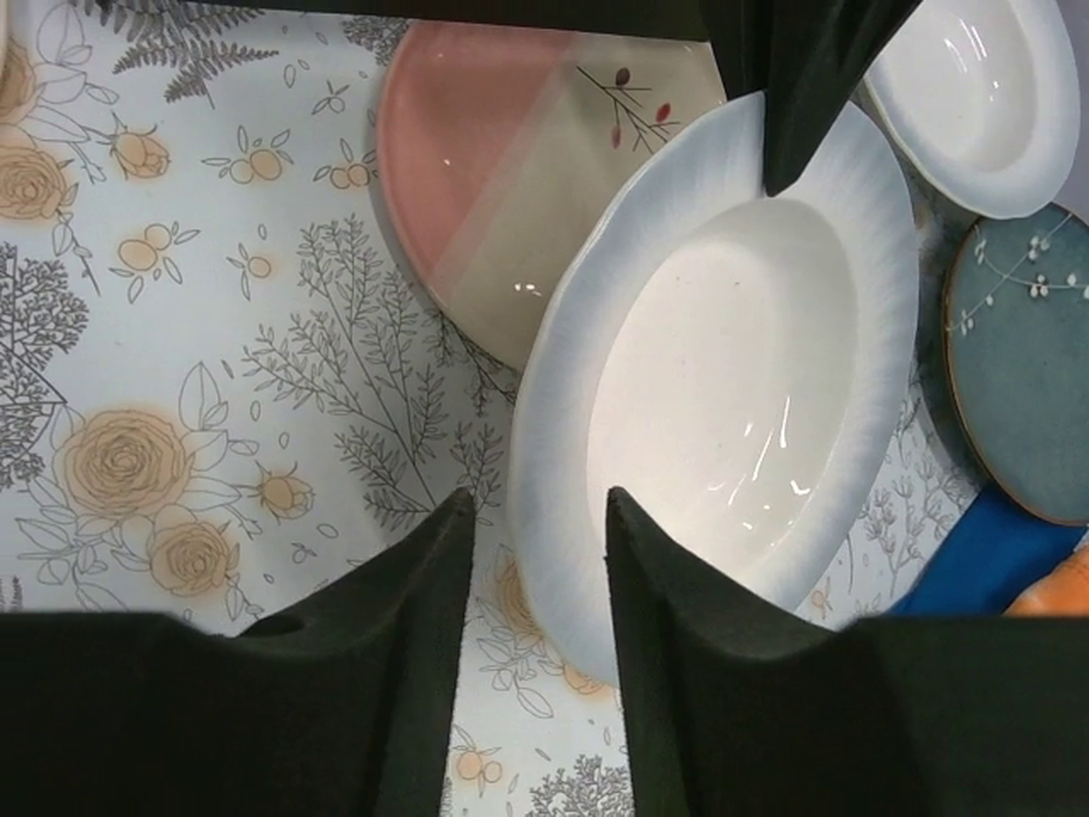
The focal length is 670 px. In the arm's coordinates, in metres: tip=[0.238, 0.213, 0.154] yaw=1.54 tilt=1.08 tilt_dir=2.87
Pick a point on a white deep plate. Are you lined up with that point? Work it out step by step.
White deep plate: pixel (732, 366)
Spot straight below the gripper: (513, 503)
Gap right in the picture ~ 0.099 m
Gap up in the picture ~ 0.051 m
Picture right, in the arm's axes = (cos(yaw), sin(yaw)) = (cos(1.54), sin(1.54)) = (0.031, 1.000)
Picture up, in the arm's axes = (-sin(yaw), cos(yaw)) = (-1.000, 0.031)
Move = gap right * picture right + gap up * picture up = 0.099 * (0.031, 1.000) + 0.051 * (-1.000, 0.031) = (-0.048, 0.101) m
Goal = tip + move = (0.238, 0.213) + (-0.048, 0.101) = (0.190, 0.314) m
Distance to move = sqrt((-0.048)**2 + 0.101**2) = 0.112 m
Lined up (within 0.02 m)? 0.112 >= 0.02, so no
